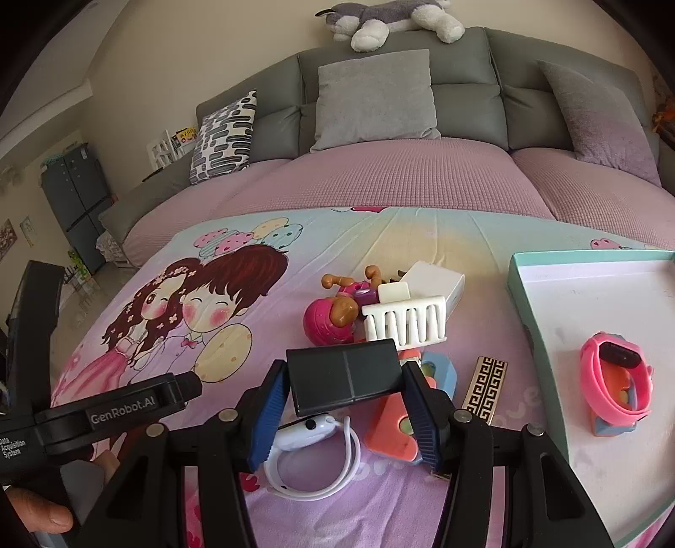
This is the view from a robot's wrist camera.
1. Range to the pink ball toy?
0.172 m, roughly.
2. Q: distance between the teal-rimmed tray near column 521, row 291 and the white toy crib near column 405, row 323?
Around 0.095 m, point to point.
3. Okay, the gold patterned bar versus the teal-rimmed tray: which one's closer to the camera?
The gold patterned bar is nearer.
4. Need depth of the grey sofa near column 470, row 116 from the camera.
Approximately 0.596 m.
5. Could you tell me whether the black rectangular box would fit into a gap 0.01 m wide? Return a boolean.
false
